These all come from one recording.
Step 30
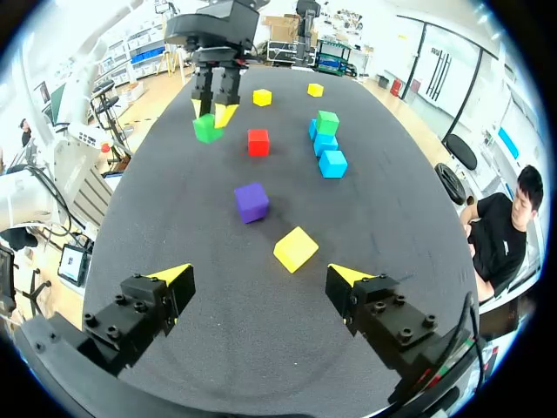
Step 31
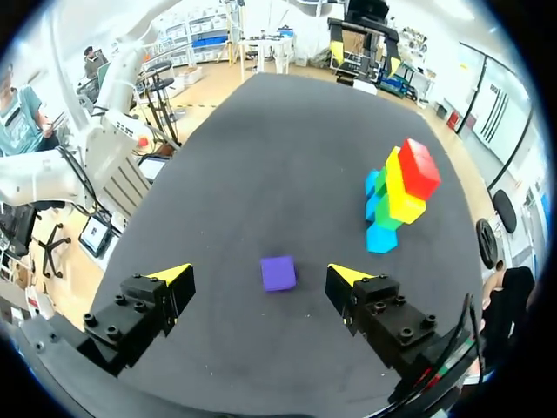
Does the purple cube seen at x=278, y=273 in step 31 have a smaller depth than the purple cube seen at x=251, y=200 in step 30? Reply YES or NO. YES
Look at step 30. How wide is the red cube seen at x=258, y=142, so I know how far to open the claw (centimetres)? 3.1
